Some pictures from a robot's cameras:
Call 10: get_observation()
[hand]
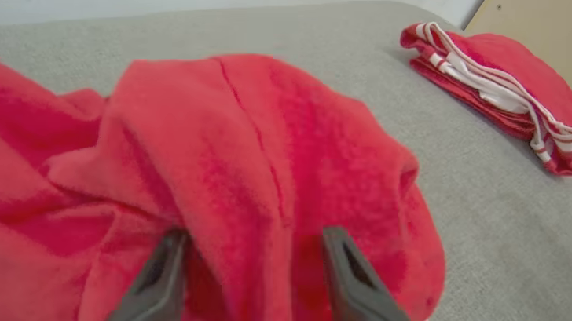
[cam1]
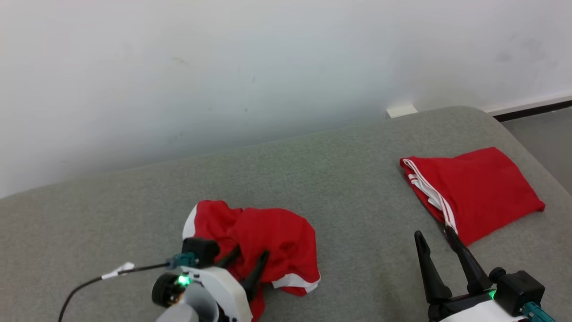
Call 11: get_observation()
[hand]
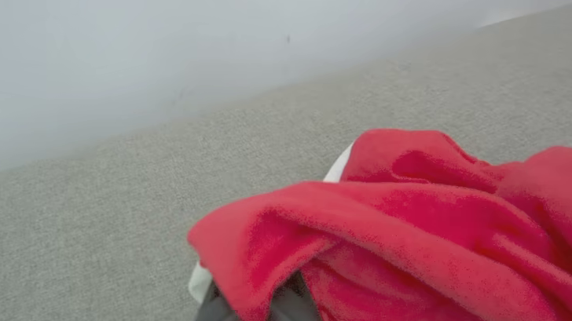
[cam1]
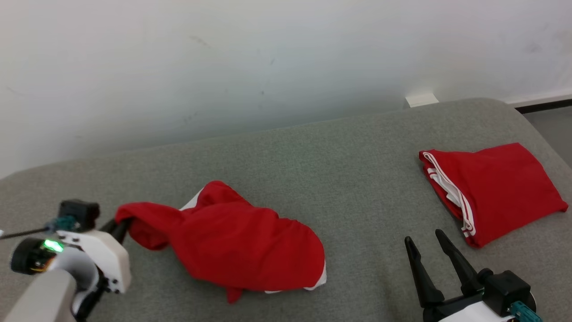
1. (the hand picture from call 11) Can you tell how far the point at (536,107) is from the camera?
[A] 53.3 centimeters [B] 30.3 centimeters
B
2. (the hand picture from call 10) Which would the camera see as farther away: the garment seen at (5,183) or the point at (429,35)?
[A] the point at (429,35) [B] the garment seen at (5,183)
A
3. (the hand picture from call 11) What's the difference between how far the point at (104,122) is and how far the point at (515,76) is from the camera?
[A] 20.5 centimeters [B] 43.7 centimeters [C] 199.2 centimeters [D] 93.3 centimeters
A
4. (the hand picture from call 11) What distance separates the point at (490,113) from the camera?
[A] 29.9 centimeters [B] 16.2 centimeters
A
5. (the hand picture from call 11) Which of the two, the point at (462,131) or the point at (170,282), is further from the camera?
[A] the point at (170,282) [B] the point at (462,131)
B
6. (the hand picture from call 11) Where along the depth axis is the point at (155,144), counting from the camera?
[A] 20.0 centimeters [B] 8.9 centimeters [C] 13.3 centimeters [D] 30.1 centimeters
D
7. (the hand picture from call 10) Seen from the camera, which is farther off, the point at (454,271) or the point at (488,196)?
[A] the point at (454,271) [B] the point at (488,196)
B
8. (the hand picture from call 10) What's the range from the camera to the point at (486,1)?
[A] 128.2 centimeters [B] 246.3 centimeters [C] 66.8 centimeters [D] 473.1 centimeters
A
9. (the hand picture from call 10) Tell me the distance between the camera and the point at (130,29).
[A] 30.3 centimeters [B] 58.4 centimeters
A
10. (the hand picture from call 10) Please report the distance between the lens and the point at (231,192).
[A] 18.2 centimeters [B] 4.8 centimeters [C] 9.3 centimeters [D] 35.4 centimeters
C
